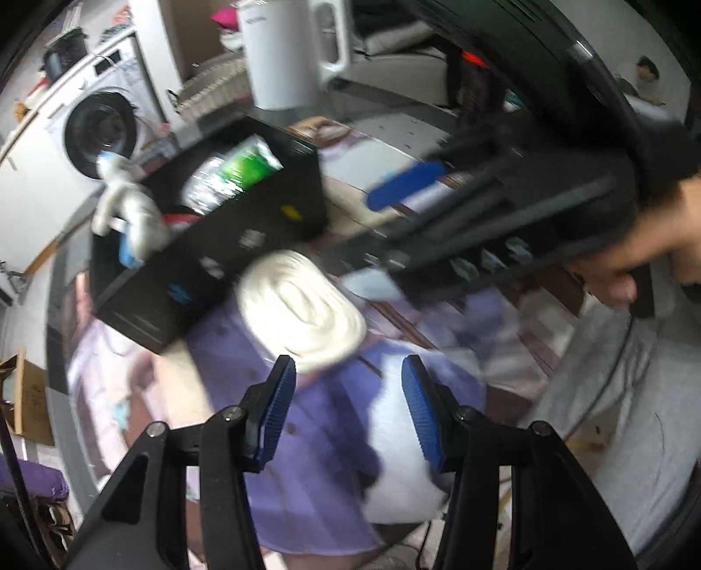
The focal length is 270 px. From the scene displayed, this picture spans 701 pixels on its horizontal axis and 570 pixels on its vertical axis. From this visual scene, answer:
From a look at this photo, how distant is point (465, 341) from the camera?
0.16m

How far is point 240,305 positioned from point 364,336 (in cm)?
8.4

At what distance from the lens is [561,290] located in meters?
0.17

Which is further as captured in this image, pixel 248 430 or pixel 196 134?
pixel 196 134

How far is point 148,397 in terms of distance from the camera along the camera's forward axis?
0.15 m

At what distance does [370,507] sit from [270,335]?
0.389ft

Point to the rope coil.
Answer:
(302, 307)

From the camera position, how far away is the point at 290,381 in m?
0.11

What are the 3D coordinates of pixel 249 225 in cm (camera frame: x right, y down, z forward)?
(-6.1, -4.1, 15.6)

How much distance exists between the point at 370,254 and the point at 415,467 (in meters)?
0.12

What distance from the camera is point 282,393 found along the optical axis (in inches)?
3.79

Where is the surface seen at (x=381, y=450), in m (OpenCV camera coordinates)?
(0.018, 0.089, 0.133)

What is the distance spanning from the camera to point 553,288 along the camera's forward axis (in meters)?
0.18

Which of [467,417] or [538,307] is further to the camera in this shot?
[538,307]

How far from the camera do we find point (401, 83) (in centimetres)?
107.9

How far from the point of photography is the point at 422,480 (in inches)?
4.77

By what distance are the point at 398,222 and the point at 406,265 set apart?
0.03m

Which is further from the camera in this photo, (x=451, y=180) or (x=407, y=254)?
(x=451, y=180)

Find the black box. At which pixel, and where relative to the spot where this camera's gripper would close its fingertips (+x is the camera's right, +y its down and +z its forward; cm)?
(210,245), offset (-8.2, -6.2, 1.3)
